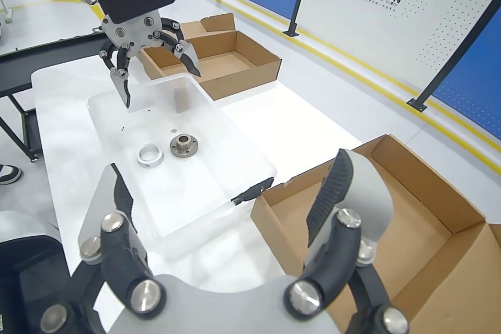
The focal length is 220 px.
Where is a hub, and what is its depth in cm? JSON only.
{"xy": [183, 145], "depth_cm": 41.7}
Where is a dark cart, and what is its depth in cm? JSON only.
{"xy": [5, 75], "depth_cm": 100.9}
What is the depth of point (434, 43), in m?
1.482
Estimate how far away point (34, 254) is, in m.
0.576
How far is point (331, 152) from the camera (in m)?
0.466
